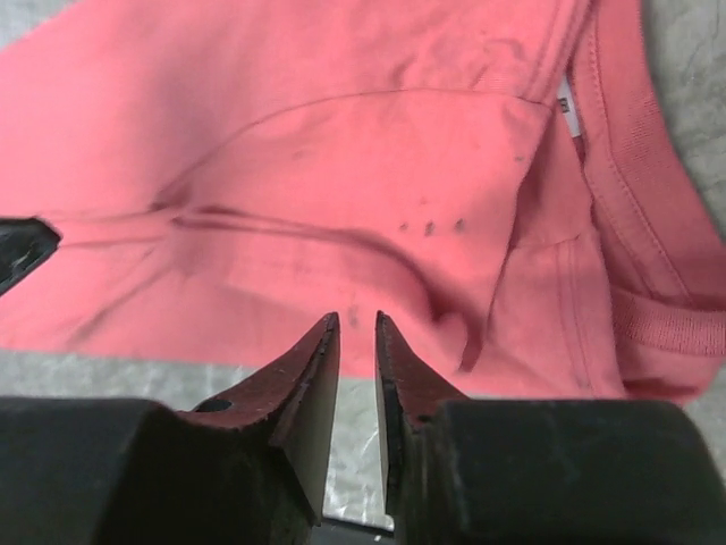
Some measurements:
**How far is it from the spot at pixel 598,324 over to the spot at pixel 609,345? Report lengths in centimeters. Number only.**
0.9

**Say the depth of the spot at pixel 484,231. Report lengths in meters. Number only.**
0.178

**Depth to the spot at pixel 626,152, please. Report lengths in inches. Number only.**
6.1

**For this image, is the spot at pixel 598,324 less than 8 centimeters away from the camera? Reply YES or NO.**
NO.

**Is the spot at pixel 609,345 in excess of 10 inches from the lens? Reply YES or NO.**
NO.

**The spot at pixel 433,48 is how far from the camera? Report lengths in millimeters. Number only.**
172

